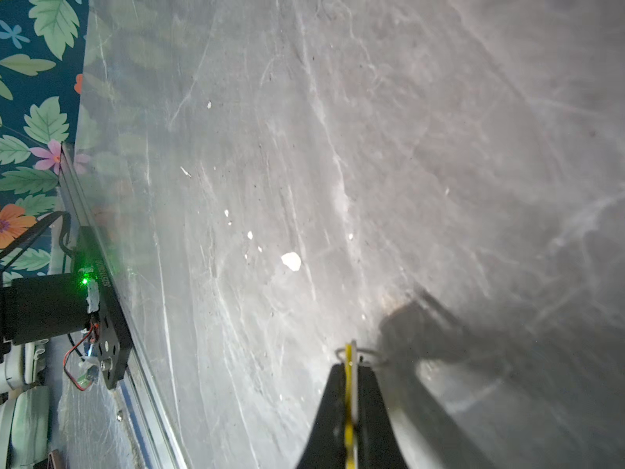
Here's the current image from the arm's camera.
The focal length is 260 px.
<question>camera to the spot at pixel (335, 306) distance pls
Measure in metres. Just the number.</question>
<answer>0.117</answer>
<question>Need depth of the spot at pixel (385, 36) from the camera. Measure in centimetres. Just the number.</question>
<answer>9.6</answer>
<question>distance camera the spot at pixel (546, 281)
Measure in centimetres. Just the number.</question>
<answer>6.5</answer>
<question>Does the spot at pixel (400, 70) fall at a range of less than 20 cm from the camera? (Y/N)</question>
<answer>Y</answer>
